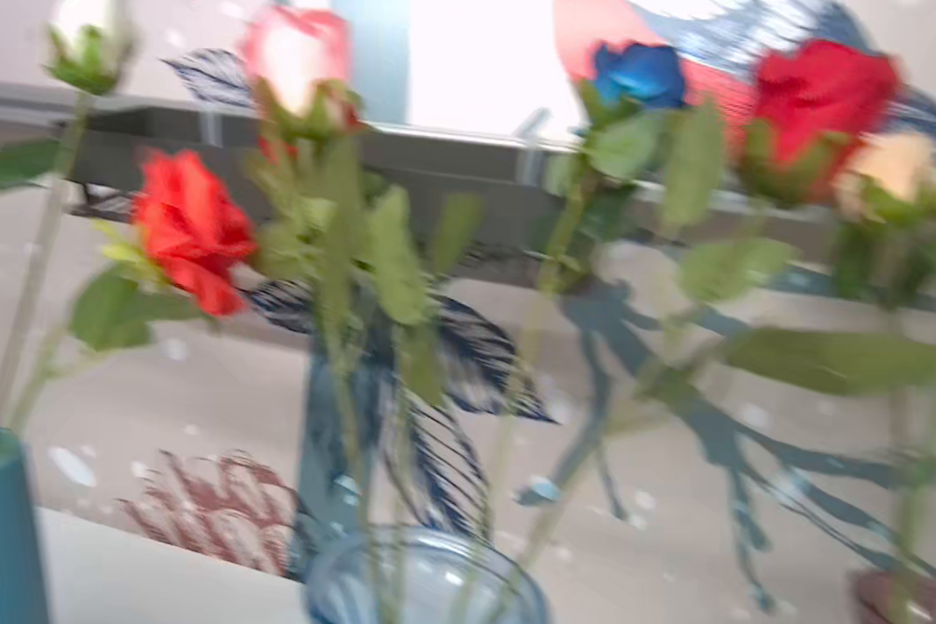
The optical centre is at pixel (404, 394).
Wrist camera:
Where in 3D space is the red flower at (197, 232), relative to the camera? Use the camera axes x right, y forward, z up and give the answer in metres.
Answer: (-0.109, 0.306, 0.079)
